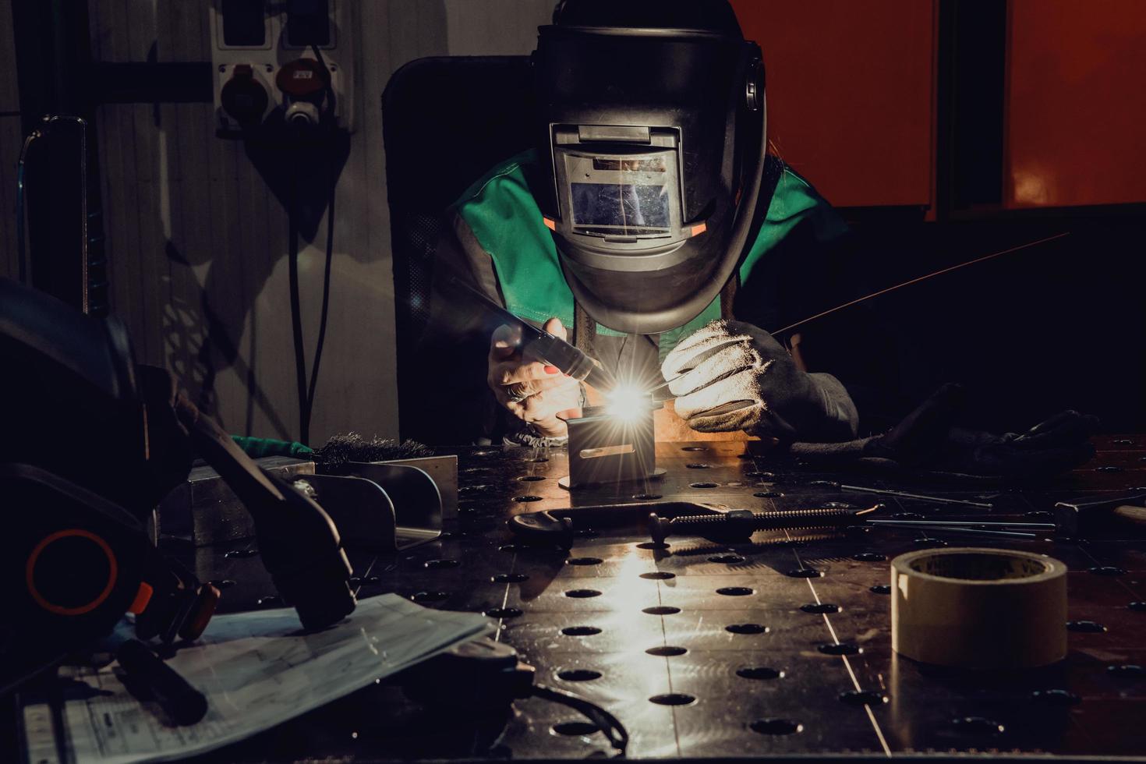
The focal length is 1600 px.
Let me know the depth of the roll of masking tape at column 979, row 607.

It's about 125.7 centimeters away.

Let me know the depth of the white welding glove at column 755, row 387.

It's about 199.5 centimeters away.

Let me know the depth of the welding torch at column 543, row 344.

It's about 189.2 centimeters away.

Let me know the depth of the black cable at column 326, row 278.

It's about 311.1 centimeters away.

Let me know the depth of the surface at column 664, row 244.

It's about 216.0 centimeters away.

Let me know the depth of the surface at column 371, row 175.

It's about 309.8 centimeters away.

